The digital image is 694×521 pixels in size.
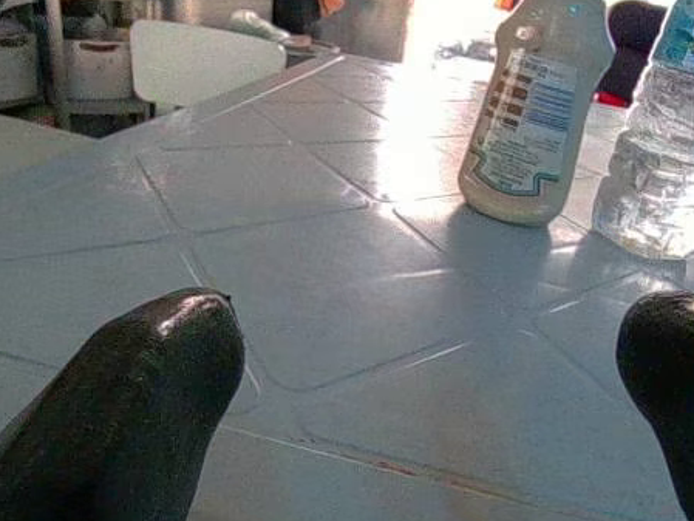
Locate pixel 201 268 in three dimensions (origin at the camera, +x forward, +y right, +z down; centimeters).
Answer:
(23.6, -5.3, 0.3)

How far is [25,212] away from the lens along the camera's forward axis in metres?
0.256

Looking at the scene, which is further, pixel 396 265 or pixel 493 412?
pixel 396 265

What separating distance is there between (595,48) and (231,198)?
0.187 metres

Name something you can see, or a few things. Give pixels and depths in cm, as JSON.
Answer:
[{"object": "small bottle", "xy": [535, 79], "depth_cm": 29.6}]

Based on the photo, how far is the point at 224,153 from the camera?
362mm

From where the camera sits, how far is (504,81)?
30.4 cm

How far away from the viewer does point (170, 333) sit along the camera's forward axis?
0.081 metres

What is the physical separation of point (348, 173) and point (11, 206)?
173mm

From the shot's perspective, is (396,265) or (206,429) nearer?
(206,429)

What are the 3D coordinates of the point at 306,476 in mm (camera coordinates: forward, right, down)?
(151, -10, 53)

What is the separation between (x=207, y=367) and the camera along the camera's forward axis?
0.092 metres

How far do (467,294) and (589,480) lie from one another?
0.330 feet

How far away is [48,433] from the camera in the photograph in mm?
62

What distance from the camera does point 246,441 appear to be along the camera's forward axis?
6.23 inches

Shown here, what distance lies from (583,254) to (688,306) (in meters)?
0.234

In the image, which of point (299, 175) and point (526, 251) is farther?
point (299, 175)

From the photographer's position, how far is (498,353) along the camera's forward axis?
0.699ft
